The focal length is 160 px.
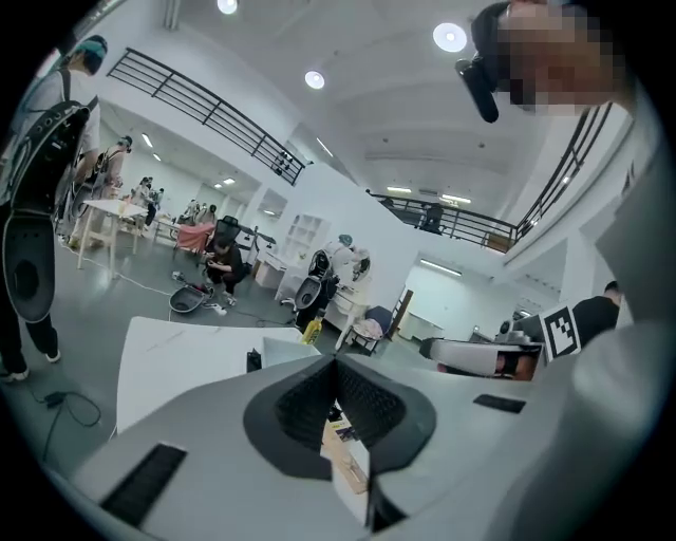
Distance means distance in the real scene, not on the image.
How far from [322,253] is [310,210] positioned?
1908 mm

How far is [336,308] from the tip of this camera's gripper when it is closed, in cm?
267.9

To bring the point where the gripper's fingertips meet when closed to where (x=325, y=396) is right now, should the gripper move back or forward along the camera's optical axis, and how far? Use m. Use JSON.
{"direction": "back", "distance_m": 0.023}

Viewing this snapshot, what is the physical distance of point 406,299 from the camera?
3.834 m

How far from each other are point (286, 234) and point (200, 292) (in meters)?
2.640

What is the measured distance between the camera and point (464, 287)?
3641 mm

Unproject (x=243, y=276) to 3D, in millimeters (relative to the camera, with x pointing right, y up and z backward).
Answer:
(-1632, -108, -2509)

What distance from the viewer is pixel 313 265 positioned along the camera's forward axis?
2411mm

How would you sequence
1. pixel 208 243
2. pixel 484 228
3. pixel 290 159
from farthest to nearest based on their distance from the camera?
pixel 290 159
pixel 484 228
pixel 208 243

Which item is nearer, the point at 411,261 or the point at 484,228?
the point at 411,261

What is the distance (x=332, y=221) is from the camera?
341.5 cm

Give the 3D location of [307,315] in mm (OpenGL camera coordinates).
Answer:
(-479, -715, -2428)

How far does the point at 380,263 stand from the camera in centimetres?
281.1

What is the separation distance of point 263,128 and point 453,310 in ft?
23.501

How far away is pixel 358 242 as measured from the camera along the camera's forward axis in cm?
304.7

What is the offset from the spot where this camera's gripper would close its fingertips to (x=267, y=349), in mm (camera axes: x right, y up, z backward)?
(-202, -165, -282)

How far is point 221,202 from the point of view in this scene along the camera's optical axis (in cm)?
389.3

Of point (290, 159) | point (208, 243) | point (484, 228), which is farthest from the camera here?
point (290, 159)

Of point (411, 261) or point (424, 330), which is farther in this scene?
point (424, 330)

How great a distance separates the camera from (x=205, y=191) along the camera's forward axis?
348.8cm

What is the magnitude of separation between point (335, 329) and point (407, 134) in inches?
225.68

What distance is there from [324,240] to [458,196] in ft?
15.158

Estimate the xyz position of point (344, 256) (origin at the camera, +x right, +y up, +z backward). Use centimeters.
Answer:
(10.6, 22.6, -259.4)

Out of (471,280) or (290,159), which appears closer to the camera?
(471,280)

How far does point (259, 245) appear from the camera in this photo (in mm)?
3855

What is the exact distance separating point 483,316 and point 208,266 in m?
6.129

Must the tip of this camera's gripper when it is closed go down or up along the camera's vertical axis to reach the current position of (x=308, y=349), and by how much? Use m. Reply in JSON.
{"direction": "down", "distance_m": 0.194}
